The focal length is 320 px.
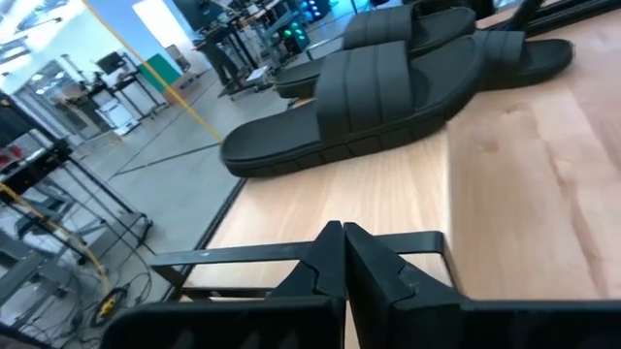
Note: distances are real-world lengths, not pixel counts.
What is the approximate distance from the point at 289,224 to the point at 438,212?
108mm

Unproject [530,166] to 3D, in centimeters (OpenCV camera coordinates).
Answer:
(24.8, -1.3, 35.7)

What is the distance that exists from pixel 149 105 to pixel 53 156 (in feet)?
9.592

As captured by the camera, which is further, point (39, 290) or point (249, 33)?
point (249, 33)

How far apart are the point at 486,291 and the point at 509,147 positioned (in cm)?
20.2

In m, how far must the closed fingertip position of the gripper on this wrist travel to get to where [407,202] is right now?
0.101

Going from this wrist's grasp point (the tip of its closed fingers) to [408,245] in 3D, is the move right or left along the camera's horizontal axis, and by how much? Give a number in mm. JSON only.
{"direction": "right", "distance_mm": 30}

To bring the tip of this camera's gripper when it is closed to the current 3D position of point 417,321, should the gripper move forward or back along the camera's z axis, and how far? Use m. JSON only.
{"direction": "back", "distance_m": 0.060}

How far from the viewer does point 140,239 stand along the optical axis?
2494mm

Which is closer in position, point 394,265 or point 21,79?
point 394,265

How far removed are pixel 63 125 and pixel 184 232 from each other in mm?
3300

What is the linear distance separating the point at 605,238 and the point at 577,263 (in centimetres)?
3.4

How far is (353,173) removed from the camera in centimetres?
25.0

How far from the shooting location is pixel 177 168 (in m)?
3.338

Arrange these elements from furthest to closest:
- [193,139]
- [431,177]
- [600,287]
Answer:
1. [193,139]
2. [600,287]
3. [431,177]

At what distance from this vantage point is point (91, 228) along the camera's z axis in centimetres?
273.8

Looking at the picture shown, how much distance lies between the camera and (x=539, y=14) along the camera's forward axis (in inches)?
23.19

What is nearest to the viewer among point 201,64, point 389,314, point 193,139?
point 389,314

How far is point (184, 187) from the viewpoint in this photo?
9.453ft

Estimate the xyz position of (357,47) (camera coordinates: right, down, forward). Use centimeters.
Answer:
(4.9, -14.4, 34.4)

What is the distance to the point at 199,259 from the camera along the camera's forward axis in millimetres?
191

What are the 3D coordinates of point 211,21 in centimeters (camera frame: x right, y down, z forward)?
(-124.7, -190.6, 381.2)

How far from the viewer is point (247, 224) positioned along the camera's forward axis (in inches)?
10.35

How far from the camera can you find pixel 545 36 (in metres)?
0.552

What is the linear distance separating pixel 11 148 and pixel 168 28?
10.877 feet

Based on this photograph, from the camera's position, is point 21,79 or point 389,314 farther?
point 21,79

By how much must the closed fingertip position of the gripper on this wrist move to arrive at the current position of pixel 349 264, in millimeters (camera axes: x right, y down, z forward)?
(0, 5, -22)
